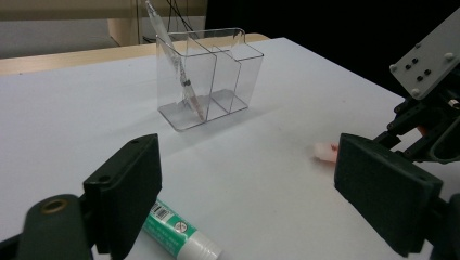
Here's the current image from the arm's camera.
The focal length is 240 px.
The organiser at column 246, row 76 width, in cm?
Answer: around 13.1 cm
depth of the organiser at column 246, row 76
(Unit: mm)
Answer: around 312 mm
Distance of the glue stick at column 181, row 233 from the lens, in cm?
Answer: around 17.4 cm
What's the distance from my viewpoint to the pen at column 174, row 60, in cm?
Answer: around 24.3 cm
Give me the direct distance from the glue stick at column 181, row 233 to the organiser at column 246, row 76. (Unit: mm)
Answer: around 210 mm
